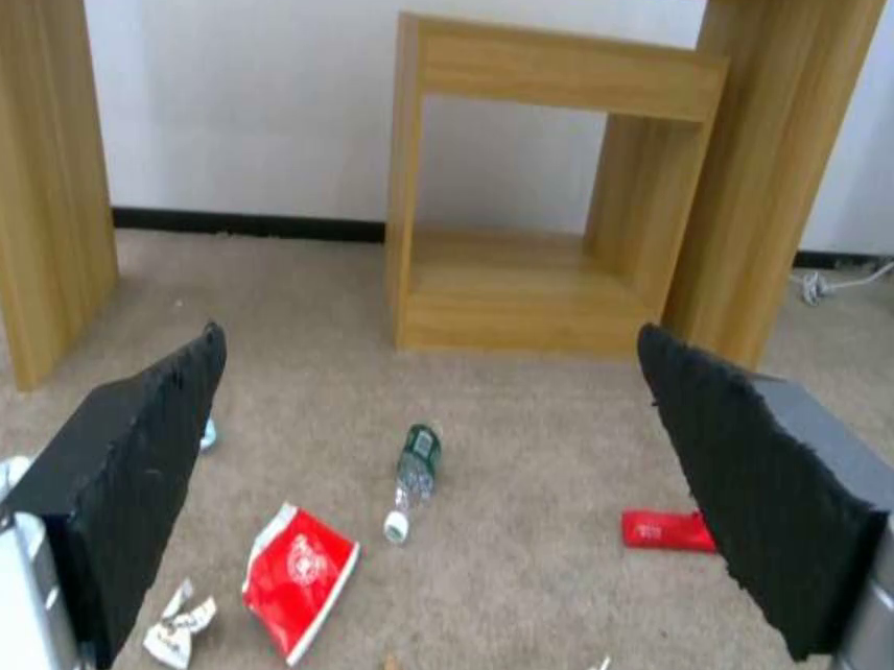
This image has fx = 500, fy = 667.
1. How far should the jaws open to grab the red wrapper seen at (x=300, y=565)?
[1] 7.0 in
[2] 4.0 in
[2]
